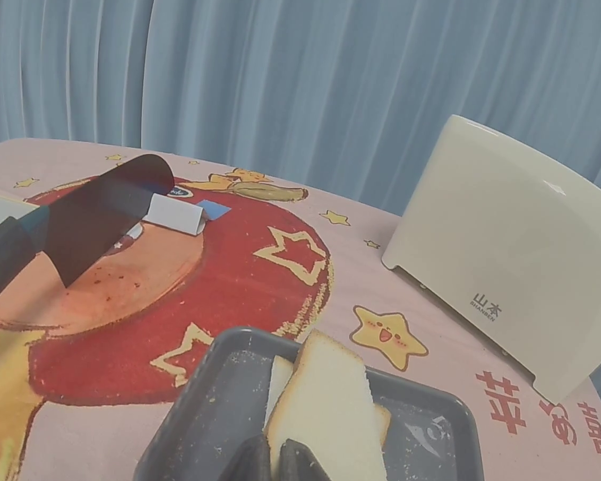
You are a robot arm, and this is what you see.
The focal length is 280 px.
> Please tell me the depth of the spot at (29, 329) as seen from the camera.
Around 11.4 centimeters
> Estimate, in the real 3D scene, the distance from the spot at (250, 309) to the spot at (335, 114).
Around 82.3 centimeters
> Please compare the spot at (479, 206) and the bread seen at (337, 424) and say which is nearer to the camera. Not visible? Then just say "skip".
The bread seen at (337, 424)
